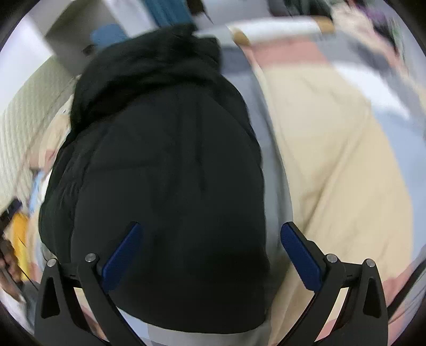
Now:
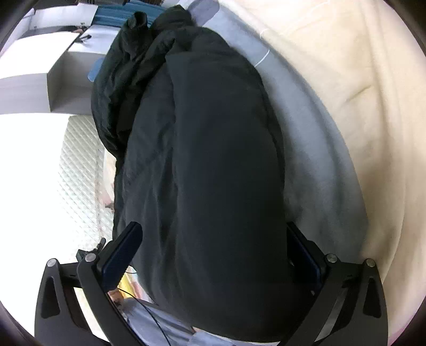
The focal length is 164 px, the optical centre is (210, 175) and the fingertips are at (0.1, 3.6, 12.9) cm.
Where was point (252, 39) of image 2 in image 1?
[264, 125]
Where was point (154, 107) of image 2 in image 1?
[160, 121]
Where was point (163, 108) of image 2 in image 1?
[167, 126]
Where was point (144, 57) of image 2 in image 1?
[170, 69]
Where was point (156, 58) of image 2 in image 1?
[179, 77]
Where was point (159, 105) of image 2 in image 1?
[163, 121]
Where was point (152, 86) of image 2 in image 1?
[156, 96]
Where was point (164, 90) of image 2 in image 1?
[171, 110]
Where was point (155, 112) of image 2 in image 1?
[159, 126]
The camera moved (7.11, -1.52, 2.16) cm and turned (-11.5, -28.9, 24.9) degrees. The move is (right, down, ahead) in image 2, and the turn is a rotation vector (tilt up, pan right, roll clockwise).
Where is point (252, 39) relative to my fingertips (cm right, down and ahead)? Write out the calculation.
Match in image 1: (264, 125)
Lens distortion: too large to triangulate
Depth: about 11.6 cm
Right of the camera: about 4.0 cm
Down from the camera: about -13.4 cm
Offset = (right, down, depth) - fingertips = (4.0, -13.4, 11.6) - (0.1, 3.6, 12.9) = (3.9, -17.0, -1.3) cm
Between the fingers? no
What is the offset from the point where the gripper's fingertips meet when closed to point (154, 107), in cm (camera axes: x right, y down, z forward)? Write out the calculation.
Match in image 1: (160, 121)
Lens distortion: noticeable, but triangulation still works here
Without the rotation = (160, 121) rotated by (11.5, 28.9, -24.9) degrees = (216, 96)
Shift in x = 216 - 154 = 62 px
Pixels from centre = 216 - 210 = 6 px
Depth = (focal length * move right - pixels from centre * move ahead) / shift = (164 * 7.11 - 6 * 2.16) / 62 = (1166.04 - 12.96) / 62 = 1153.08 / 62 = 18.6 cm
Right of the camera: about -7.2 cm
Down from the camera: about -8.8 cm
Offset = (right, down, depth) - fingertips = (-7.2, -8.8, 18.6) - (0.1, 3.6, 12.9) = (-7.3, -12.4, 5.7) cm
Between the fingers? no
